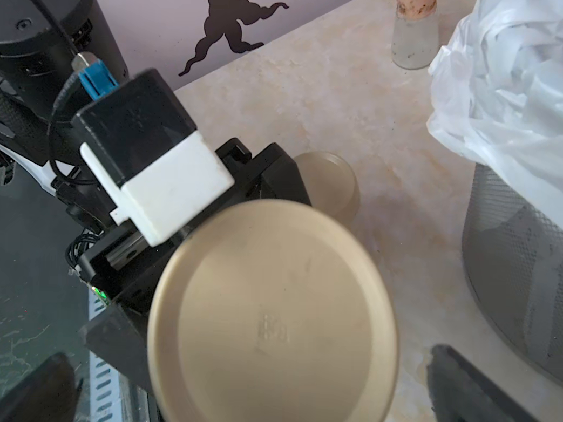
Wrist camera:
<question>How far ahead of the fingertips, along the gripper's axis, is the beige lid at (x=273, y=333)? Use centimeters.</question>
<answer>Approximately 1.9 cm</answer>
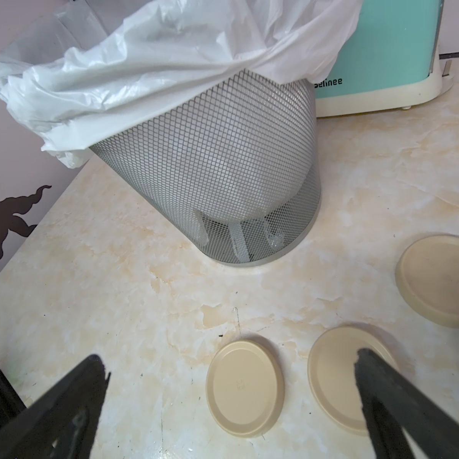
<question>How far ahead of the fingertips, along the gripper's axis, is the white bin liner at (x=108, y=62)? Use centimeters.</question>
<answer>Approximately 8.3 cm</answer>
